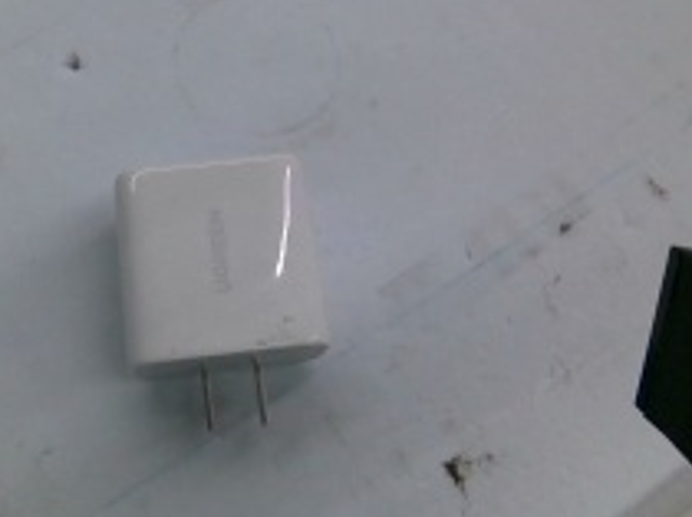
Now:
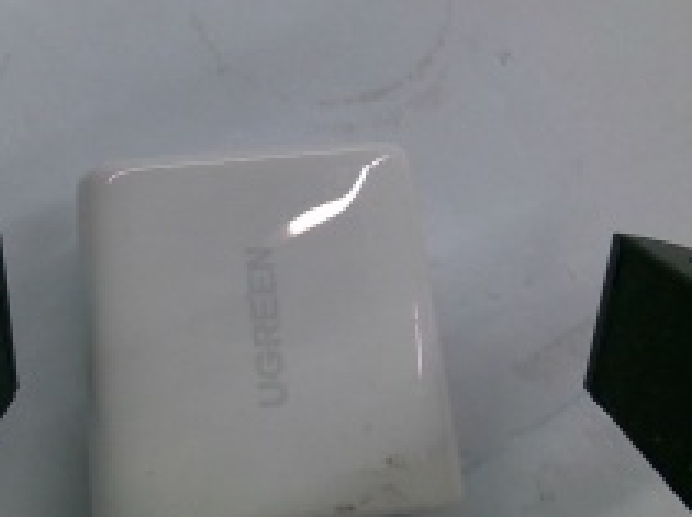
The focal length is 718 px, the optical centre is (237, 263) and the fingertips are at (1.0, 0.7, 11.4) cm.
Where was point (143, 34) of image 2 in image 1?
[148, 94]
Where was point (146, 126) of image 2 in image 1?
[151, 150]
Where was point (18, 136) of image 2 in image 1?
[73, 157]
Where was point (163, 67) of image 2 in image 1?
[160, 114]
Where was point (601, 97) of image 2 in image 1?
[434, 127]
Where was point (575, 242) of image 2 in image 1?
[416, 214]
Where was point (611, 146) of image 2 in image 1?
[440, 156]
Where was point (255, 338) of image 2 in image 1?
[213, 257]
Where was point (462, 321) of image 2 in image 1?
[345, 262]
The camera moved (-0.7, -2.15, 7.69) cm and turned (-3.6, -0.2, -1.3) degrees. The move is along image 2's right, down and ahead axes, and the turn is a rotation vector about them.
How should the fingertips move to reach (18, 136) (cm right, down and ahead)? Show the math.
Match in image 1: (73, 157)
Lens distortion: small
Without the rotation = (73, 157) rotated by (3.6, 0.2, 1.3) degrees = (77, 107)
Parallax in x = 77 - 18 = 59 px
Pixels from centre = 77 - 237 = -160 px
Depth = (focal length * move right - pixels from centre * move ahead) / parallax = (718 * (-0.7) - (-160) * 7.69) / 59 = (-502.6 - (-1230.4)) / 59 = 727.8 / 59 = 12.3 cm
Right of the camera = (x - centre x) * depth / focal length = (18 - 237) * 12.3 / 718 = -3.8 cm
Down from the camera = (y - centre y) * depth / focal length = (136 - 263) * 12.3 / 718 = -2.2 cm
From the fingertips = (right, down, depth) - fingertips = (-3.8, -2.2, 12.3) - (1.0, 0.7, 11.4) = (-4.8, -2.9, 0.9) cm
Would the fingertips close on that exact spot? no
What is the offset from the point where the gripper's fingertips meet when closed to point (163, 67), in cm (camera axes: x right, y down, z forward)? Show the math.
Match in image 1: (160, 114)
Lens distortion: small
Without the rotation = (160, 114) rotated by (3.6, 0.2, 1.3) degrees = (165, 65)
Parallax in x = 165 - 163 = 2 px, too small to triangulate
Estimated depth ~ 12.9 cm
Right of the camera = (x - centre x) * depth / focal length = (163 - 237) * 12.9 / 718 = -1.3 cm
Down from the camera = (y - centre y) * depth / focal length = (67 - 263) * 12.9 / 718 = -3.5 cm
From the fingertips = (right, down, depth) - fingertips = (-1.3, -3.5, 12.9) - (1.0, 0.7, 11.4) = (-2.3, -4.2, 1.5) cm
Would the fingertips close on that exact spot? no
